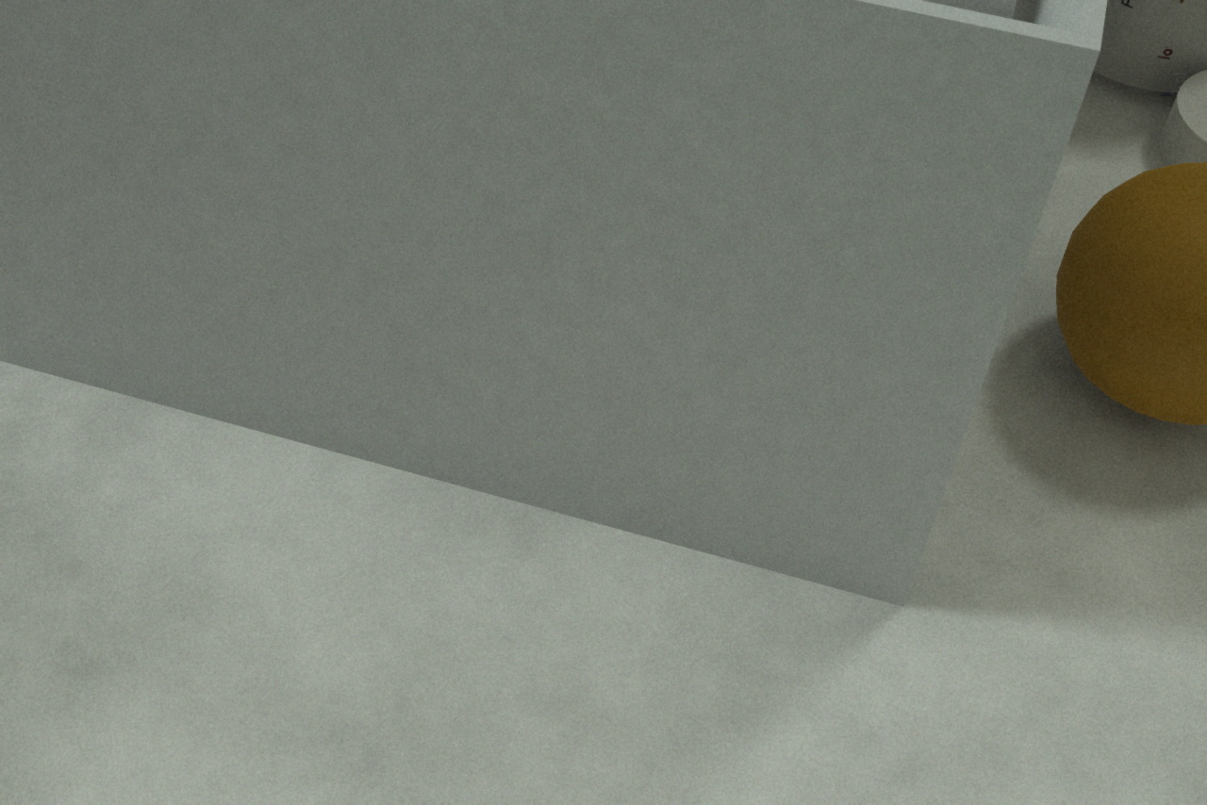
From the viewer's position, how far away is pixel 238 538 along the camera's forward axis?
386 mm

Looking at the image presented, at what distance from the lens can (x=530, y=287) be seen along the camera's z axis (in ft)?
1.10

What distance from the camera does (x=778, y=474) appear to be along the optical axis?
14.10 inches

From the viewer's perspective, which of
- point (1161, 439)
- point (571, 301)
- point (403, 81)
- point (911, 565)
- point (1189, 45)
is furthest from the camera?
point (1189, 45)

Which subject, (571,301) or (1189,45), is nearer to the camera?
(571,301)

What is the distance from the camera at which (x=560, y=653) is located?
1.206 ft

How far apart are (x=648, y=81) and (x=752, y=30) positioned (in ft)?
0.08

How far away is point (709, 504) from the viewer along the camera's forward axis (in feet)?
1.23

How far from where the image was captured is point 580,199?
0.31 meters

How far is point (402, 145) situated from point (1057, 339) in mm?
223

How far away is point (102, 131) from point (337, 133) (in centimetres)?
6.1

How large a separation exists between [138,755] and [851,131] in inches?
8.38

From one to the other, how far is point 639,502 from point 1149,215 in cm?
15.3

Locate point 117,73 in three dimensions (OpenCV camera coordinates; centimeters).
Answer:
(-10.6, -7.2, 32.6)

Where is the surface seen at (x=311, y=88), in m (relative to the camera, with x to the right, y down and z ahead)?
(-0.061, -0.066, 0.312)

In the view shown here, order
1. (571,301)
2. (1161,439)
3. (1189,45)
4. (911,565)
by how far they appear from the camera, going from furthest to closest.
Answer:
(1189,45)
(1161,439)
(911,565)
(571,301)

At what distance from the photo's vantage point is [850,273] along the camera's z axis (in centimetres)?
30.6

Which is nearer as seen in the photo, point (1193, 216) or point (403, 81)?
point (403, 81)

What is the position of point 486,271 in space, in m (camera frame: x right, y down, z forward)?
(-0.026, -0.030, 0.337)

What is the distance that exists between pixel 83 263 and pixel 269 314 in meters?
0.05

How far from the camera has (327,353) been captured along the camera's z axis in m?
0.38

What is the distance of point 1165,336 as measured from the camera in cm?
38.4
